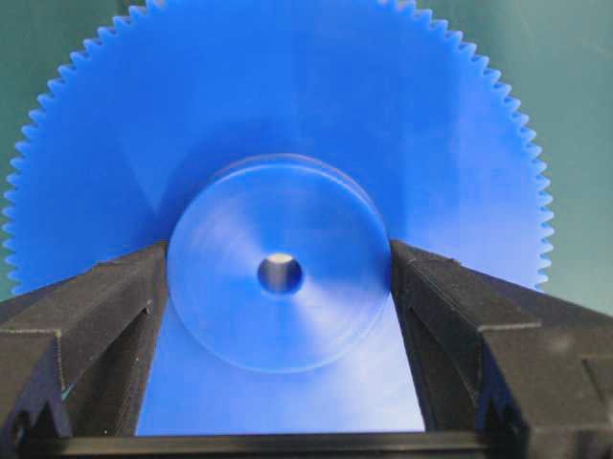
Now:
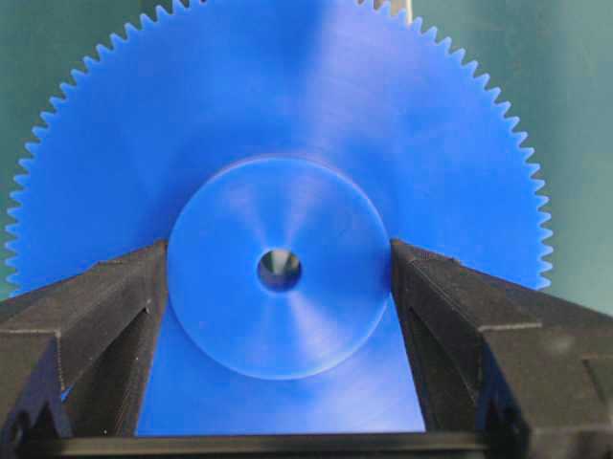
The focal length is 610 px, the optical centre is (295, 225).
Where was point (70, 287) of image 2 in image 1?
on the gripper
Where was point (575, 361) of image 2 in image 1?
on the gripper
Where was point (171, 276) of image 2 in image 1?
moved
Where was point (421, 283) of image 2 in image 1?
on the gripper
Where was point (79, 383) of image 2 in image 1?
on the gripper
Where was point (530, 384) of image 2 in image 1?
on the gripper
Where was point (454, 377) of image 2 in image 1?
on the gripper
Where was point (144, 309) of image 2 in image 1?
on the gripper
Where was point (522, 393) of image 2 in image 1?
on the gripper
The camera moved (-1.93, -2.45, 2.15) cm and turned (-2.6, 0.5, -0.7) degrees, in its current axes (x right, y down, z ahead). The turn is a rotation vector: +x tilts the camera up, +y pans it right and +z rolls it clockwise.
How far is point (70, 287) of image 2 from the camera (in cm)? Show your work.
Match in image 1: it moves with the camera, so can't triangulate
Depth by eye ≈ 12.2 cm
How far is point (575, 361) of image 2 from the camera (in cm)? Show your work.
Match in image 1: it moves with the camera, so can't triangulate
Depth by eye ≈ 8.9 cm
